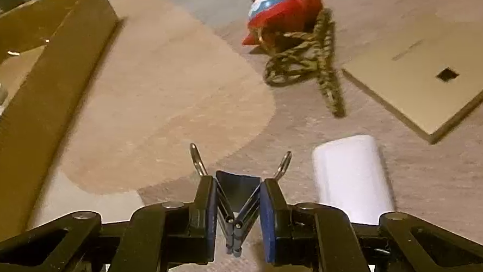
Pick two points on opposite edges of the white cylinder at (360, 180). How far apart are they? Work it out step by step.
Real size ≈ 3.8 cm
Edge pixels: (316, 191), (385, 175)
Size in pixels = √((385 - 316)² + (191 - 175)²) = 71 px
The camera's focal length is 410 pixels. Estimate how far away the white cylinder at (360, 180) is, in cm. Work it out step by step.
Distance = focal length × real size / size in pixels = 410 × 3.8 / 71 = 21.9 cm
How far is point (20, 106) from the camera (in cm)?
29.4
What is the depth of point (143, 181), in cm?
27.2
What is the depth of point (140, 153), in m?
0.294
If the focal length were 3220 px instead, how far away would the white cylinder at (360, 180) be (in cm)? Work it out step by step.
Distance = focal length × real size / size in pixels = 3220 × 3.8 / 71 = 172.3 cm
